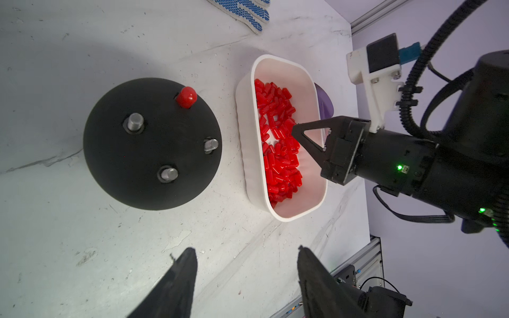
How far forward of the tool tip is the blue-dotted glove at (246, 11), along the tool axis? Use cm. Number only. 35.2
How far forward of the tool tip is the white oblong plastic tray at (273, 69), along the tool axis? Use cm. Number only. 28.2
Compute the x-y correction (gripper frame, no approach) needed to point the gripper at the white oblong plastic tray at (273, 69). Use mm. 40 to the right / 75 up
